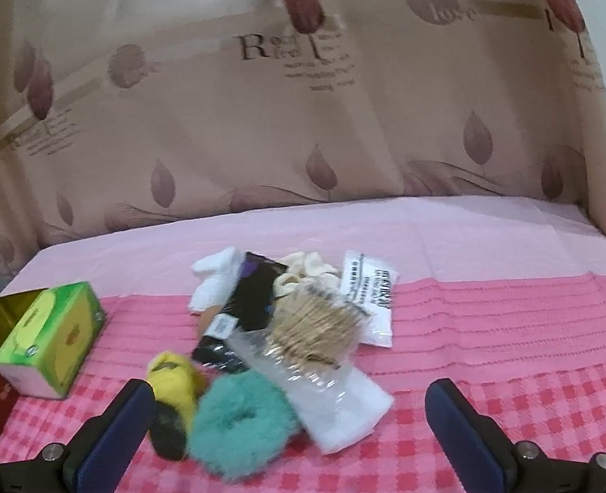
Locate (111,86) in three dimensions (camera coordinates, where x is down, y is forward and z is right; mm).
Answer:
(-292, 449, -328)

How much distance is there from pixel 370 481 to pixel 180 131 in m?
0.536

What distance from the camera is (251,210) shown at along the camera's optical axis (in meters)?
0.558

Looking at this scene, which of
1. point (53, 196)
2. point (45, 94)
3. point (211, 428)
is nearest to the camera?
point (211, 428)

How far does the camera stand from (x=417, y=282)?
33.4 cm

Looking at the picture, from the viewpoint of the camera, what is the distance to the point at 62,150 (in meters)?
0.518

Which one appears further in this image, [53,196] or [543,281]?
[53,196]

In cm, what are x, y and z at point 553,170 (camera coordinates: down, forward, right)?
(-14.7, 43.6, 43.6)

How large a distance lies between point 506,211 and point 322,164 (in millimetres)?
302

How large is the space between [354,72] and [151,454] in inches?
19.67

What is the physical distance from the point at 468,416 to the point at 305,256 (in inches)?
11.70

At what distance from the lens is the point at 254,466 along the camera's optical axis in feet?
0.561

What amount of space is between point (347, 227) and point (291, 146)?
6.07 inches

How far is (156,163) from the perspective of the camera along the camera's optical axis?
0.529 metres

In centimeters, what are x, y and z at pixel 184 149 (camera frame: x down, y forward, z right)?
(-16.8, 51.2, -19.8)

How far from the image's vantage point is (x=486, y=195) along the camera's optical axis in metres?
0.493

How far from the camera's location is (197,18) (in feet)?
1.279

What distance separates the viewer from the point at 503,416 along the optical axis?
187 mm

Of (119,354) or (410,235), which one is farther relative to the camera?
(410,235)

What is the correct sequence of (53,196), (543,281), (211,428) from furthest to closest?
1. (53,196)
2. (543,281)
3. (211,428)

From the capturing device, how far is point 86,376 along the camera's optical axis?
0.910 ft

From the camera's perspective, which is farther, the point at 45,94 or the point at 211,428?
the point at 45,94

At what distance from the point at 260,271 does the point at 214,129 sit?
11.35 inches
